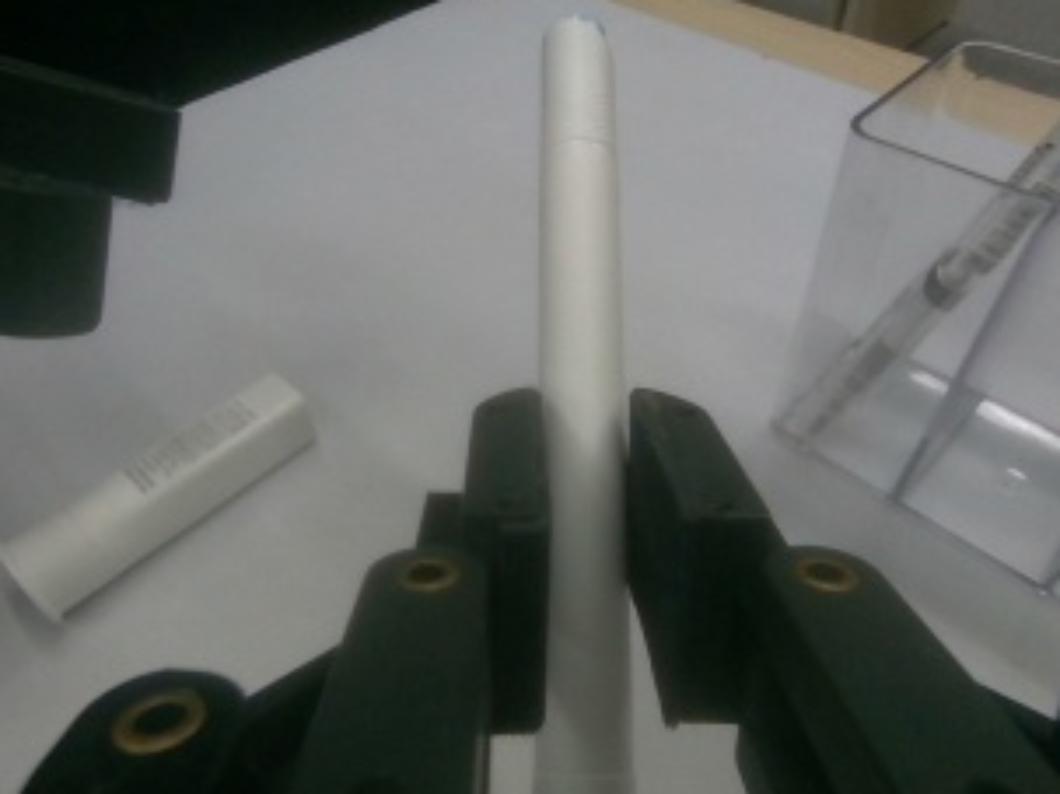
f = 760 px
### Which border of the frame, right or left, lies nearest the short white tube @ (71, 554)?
Left

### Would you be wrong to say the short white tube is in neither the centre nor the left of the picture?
Yes

